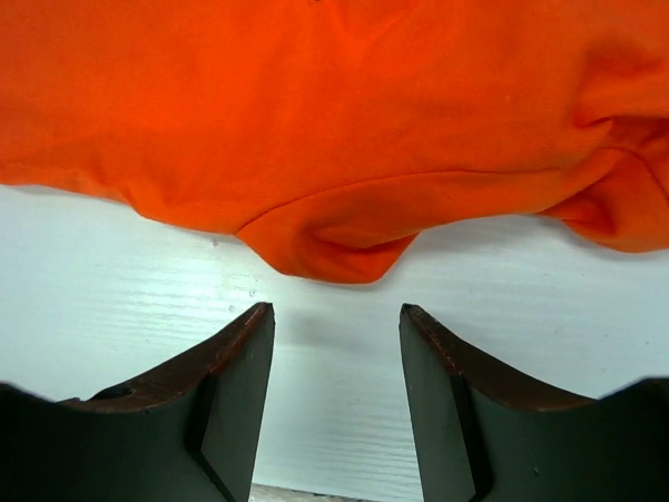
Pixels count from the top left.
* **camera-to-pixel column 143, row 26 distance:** 0.155 metres.
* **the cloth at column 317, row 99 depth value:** 0.143 metres.
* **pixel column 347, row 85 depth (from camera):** 0.139 metres.
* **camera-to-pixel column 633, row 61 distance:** 0.128 metres.
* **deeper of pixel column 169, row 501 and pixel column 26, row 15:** Pixel column 26, row 15.
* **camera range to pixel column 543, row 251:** 0.167 metres.
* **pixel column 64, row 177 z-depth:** 0.166 metres.
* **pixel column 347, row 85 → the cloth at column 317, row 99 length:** 0.011 metres.
